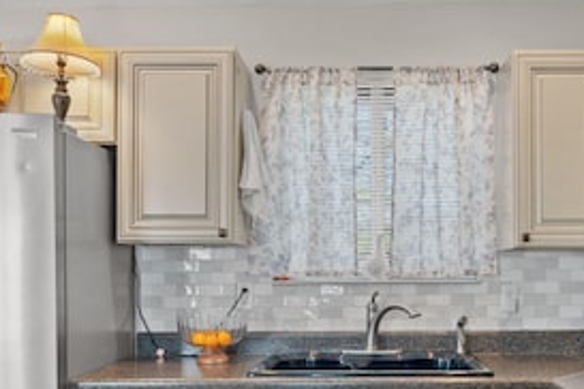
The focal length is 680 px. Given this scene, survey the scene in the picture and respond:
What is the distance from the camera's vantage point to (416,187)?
9.82 feet

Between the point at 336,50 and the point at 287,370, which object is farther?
the point at 336,50

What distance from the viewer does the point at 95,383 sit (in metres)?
2.37

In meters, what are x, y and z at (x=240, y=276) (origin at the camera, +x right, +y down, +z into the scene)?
(-0.22, 0.38, 3.06)

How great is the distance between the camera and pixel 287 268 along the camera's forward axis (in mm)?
3009

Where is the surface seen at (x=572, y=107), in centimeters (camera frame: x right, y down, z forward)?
(114, -35, 269)

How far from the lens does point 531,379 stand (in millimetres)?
2258

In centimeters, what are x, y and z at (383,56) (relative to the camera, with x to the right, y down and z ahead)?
(42, -61, 310)

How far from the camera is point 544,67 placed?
272 centimetres

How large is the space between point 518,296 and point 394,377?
90 centimetres

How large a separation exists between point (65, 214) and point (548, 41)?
2.16 m

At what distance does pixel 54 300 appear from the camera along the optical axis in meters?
2.34

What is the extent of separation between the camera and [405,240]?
2967 millimetres

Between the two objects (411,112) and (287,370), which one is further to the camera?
(411,112)

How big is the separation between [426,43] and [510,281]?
1.13 m

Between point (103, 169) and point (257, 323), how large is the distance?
92cm

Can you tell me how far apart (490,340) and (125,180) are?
1.69 m

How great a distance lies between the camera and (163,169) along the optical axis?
282 cm

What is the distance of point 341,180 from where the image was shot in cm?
304

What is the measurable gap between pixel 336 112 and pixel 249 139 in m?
0.44
